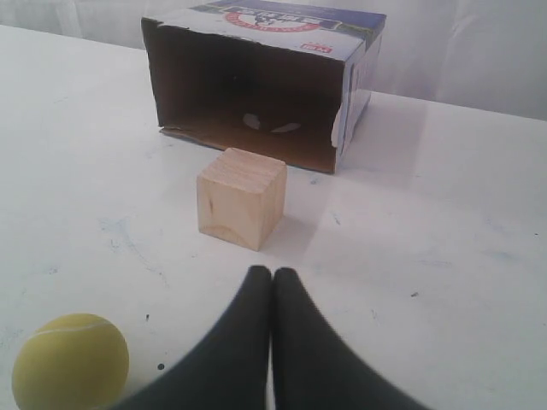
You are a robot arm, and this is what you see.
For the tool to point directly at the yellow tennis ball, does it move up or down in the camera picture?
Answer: down
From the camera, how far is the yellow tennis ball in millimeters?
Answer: 215
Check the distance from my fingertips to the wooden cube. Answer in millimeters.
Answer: 221
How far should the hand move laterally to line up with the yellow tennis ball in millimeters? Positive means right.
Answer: -100
